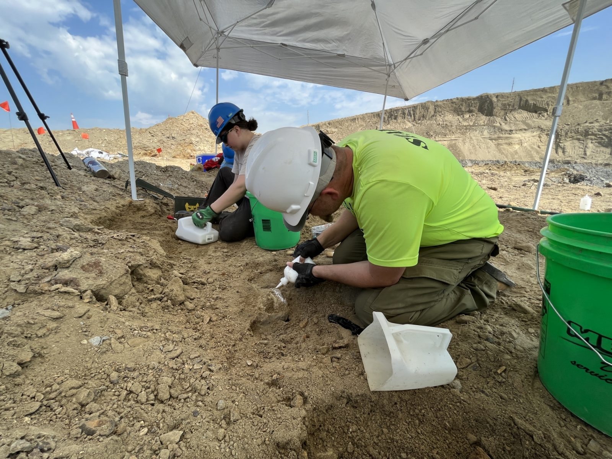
Operator: Quick check: the white hard hat at (x=289, y=172) wider than 0.1 meters? (Y/N)
Robot: Y
Operator: Quick check: the white squeeze bottle at (x=292, y=272) wider than 0.03 meters? (Y/N)
Robot: Y
Operator: Sanity check: how long is the green plastic bucket at (x=271, y=228) really (m)? Just the number.
Robot: 0.37
Operator: Which sits in front relative to the camera, the green plastic bucket at (x=271, y=228) or the white squeeze bottle at (x=292, y=272)?
Robot: white squeeze bottle
